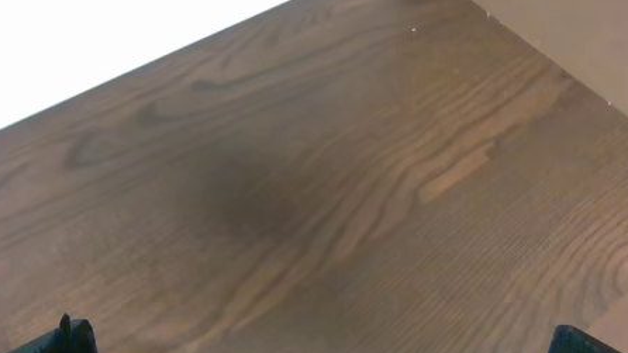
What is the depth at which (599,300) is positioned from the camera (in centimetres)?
41.7

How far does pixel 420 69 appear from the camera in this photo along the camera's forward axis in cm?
58.2

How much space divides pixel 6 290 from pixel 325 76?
16.08 inches

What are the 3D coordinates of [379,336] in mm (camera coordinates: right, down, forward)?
(58, 142, 399)

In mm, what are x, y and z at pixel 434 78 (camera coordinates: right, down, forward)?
(151, -123, 573)

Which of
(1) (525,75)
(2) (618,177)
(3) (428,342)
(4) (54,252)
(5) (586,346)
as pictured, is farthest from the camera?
(1) (525,75)

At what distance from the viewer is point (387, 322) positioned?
15.96 inches

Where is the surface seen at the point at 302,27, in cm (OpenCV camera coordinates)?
(-1.6, -20.1, 62.4)

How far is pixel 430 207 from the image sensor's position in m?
0.471

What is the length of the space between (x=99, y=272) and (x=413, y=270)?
0.299 metres

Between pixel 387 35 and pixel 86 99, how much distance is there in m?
0.387

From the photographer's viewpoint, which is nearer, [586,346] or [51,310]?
[586,346]

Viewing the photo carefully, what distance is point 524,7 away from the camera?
59.0 centimetres

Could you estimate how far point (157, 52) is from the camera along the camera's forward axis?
1.921ft

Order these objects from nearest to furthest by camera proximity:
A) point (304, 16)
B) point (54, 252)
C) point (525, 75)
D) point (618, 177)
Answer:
point (54, 252) → point (618, 177) → point (525, 75) → point (304, 16)

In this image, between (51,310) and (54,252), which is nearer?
(51,310)

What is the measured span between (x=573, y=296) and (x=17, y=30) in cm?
60.3

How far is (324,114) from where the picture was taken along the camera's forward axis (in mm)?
540

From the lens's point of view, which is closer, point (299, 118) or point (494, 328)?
point (494, 328)

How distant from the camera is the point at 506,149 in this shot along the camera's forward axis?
1.682 feet

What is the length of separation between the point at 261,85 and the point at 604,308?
43.5 cm

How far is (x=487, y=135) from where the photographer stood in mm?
524

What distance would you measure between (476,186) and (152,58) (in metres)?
0.423
